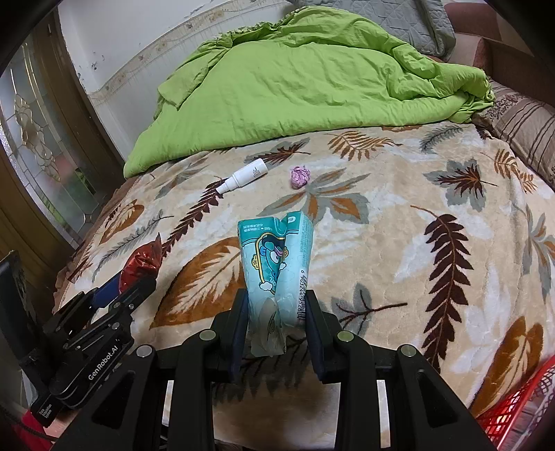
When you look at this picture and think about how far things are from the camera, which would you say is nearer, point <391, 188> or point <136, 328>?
point <136, 328>

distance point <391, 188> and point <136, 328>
0.393 m

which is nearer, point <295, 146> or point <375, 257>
point <375, 257>

